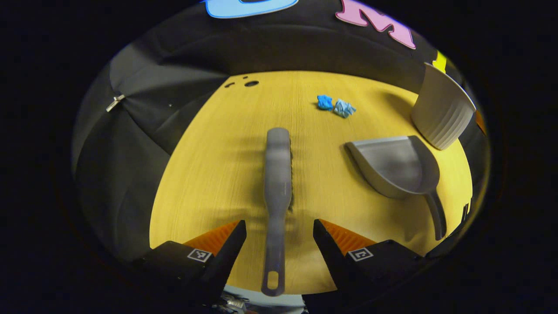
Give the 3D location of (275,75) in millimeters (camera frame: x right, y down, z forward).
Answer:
(-13, -396, 482)

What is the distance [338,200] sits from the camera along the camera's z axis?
0.655ft

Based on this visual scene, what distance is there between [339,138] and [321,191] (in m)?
0.14

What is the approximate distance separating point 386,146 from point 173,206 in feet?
1.53

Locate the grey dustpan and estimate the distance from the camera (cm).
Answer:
(396, 165), 21.2 cm

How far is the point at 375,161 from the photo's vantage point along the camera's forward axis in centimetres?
22.7

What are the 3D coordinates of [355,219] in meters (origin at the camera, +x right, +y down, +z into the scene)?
(0.122, 0.107, 0.178)

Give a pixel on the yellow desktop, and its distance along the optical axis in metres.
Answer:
[209, 174], 0.243 metres

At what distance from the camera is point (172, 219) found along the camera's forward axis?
18.9cm

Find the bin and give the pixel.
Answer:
[442,109]

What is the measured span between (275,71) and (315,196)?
0.61 metres

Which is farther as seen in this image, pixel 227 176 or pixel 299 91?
pixel 299 91

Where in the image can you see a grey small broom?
(277, 165)

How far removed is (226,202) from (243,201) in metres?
0.03

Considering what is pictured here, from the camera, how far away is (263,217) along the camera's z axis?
7.60 inches

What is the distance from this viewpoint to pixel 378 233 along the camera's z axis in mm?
154

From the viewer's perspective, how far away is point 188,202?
0.21 metres

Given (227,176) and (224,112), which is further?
(224,112)

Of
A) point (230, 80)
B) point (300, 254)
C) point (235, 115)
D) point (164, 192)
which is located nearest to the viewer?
point (300, 254)

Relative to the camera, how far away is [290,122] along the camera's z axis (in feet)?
1.00

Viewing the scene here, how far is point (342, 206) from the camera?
0.19m
